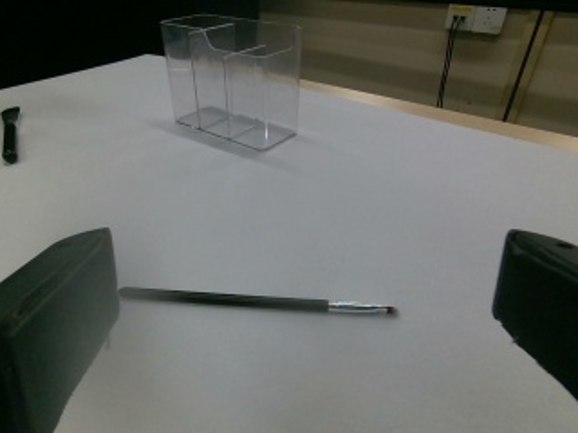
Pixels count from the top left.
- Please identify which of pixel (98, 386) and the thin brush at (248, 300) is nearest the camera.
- Pixel (98, 386) is the nearer one.
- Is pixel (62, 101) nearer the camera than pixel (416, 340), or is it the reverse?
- Pixel (416, 340) is closer.
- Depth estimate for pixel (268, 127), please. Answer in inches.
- Around 13.9 in.
